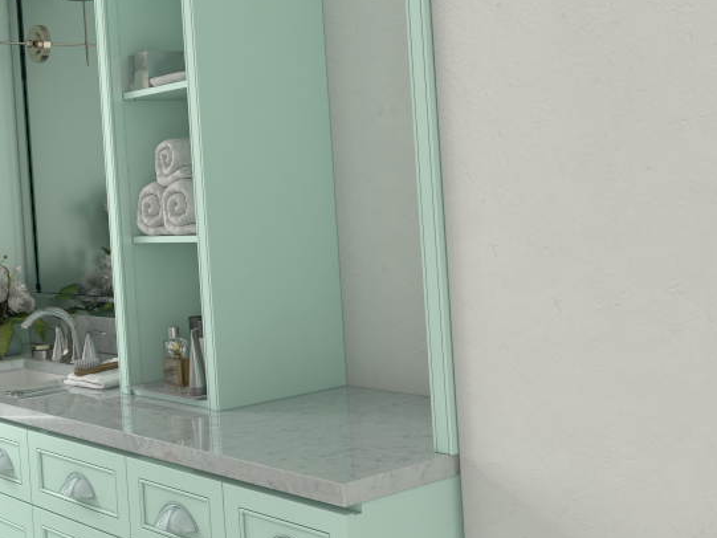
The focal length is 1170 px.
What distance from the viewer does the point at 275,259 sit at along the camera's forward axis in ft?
10.3

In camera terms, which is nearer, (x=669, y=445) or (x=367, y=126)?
(x=669, y=445)

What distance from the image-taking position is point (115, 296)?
3.37 metres

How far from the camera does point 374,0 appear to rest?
309 centimetres

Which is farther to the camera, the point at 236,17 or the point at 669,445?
the point at 236,17

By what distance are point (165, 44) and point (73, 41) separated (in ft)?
3.36

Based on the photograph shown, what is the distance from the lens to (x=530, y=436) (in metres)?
2.29

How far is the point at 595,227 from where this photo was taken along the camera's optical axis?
6.97ft

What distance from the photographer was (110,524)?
293 centimetres

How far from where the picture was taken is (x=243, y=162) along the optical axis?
3.07m

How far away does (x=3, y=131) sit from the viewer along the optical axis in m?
4.65

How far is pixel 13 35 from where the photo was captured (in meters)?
4.63

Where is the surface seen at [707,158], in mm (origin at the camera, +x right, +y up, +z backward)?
(566, 182, -1950)

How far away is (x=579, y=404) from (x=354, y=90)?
1298 mm

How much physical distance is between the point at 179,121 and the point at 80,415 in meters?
0.93

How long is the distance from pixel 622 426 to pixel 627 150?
486mm

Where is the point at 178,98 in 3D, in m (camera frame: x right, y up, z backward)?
(-0.53, 0.50, -3.43)

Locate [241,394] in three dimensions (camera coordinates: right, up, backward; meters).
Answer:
(-0.31, -0.33, -3.07)

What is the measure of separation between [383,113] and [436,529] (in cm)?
117

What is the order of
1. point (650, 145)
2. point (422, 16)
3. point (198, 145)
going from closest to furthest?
1. point (650, 145)
2. point (422, 16)
3. point (198, 145)

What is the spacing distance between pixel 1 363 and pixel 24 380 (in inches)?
4.5

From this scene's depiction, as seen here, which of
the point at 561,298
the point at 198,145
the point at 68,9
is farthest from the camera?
the point at 68,9

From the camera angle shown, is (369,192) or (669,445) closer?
(669,445)
